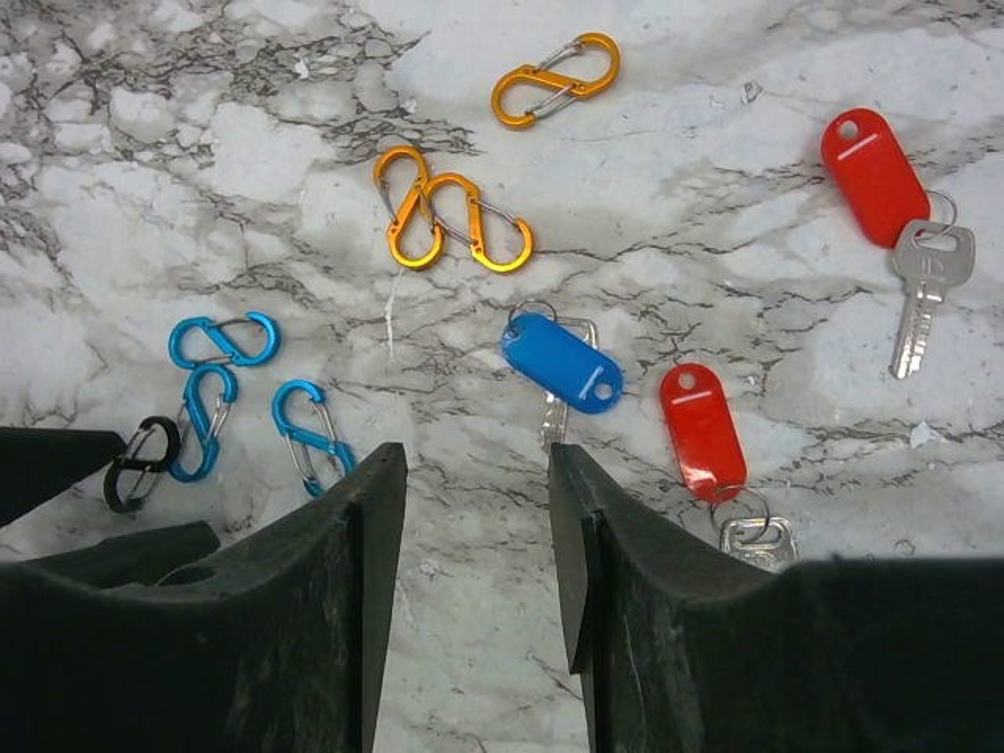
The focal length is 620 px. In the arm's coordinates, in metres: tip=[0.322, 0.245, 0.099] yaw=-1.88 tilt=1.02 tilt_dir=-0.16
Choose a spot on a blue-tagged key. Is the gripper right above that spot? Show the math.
Blue-tagged key: pixel (542, 349)
Where the gripper would land: (538, 455)
Error right in the picture ≈ 0.002 m
Error up in the picture ≈ 0.039 m
Picture right, in the arm's axes = (cos(yaw), sin(yaw)) = (cos(-1.88), sin(-1.88)) = (-0.304, -0.953)
Picture up, in the arm's axes = (-sin(yaw), cos(yaw)) = (0.953, -0.304)
Move = error right × picture right + error up × picture up = 0.002 × (-0.304, -0.953) + 0.039 × (0.953, -0.304) = (0.037, -0.014) m
Goal = tip + move = (0.322, 0.245) + (0.037, -0.014) = (0.359, 0.231) m
Length of the move = √(0.037² + (-0.014)²) = 0.040 m
Lined up (within 0.02 m)? 0.040 ≥ 0.02, so no
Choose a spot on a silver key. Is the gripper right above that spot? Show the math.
Silver key: pixel (932, 270)
Where the gripper would land: (538, 455)
Error right in the picture ≈ 0.135 m
Error up in the picture ≈ 0.059 m
Picture right, in the arm's axes = (cos(yaw), sin(yaw)) = (cos(-1.88), sin(-1.88)) = (-0.304, -0.953)
Picture up, in the arm's axes = (-sin(yaw), cos(yaw)) = (0.953, -0.304)
Move = error right × picture right + error up × picture up = 0.135 × (-0.304, -0.953) + 0.059 × (0.953, -0.304) = (0.015, -0.147) m
Goal = tip + move = (0.322, 0.245) + (0.015, -0.147) = (0.337, 0.098) m
Length of the move = √(0.015² + (-0.147)²) = 0.148 m
Lined up (within 0.02 m)? 0.148 ≥ 0.02, so no
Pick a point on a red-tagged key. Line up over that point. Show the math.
Red-tagged key: pixel (866, 160)
Where the gripper would land: (538, 455)
Error right in the picture ≈ 0.113 m
Error up in the picture ≈ 0.095 m
Picture right, in the arm's axes = (cos(yaw), sin(yaw)) = (cos(-1.88), sin(-1.88)) = (-0.304, -0.953)
Picture up, in the arm's axes = (-sin(yaw), cos(yaw)) = (0.953, -0.304)
Move = error right × picture right + error up × picture up = 0.113 × (-0.304, -0.953) + 0.095 × (0.953, -0.304) = (0.056, -0.137) m
Goal = tip + move = (0.322, 0.245) + (0.056, -0.137) = (0.378, 0.108) m
Length of the move = √(0.056² + (-0.137)²) = 0.148 m
Already lined up (within 0.02 m)? 0.148 ≥ 0.02, so no
